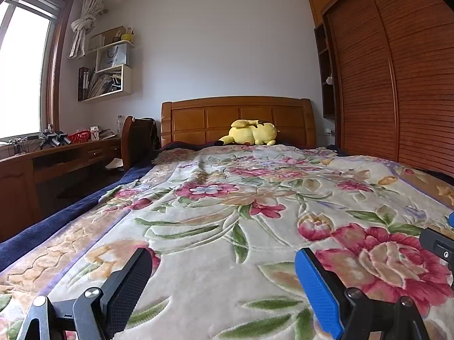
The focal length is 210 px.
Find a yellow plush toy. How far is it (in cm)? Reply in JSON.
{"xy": [251, 133], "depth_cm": 153.5}
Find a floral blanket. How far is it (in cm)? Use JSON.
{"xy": [223, 328], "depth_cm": 18.1}
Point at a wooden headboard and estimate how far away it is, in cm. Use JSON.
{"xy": [201, 121], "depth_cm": 174.1}
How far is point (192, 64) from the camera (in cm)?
165.3
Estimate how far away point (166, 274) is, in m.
0.269
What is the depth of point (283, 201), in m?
0.529
